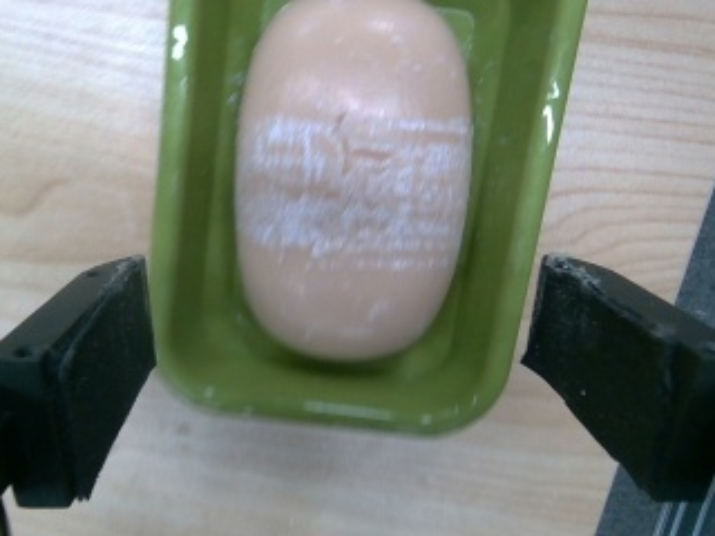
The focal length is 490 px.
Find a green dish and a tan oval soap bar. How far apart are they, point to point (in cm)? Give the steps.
Green dish: at (421, 391), depth ~ 12.5 cm
Tan oval soap bar: at (356, 139), depth ~ 10.8 cm
Difference in the image plane ~ 6.3 cm
Depth difference = 12.5 - 10.8 = 1.7 cm
Straight-line distance = sqrt(difference in the image plane**2 + depth difference**2) = sqrt(6.3**2 + 1.7**2) = 6.5 cm
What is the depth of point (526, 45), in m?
0.111
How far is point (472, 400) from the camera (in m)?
0.115
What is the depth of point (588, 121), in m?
0.146
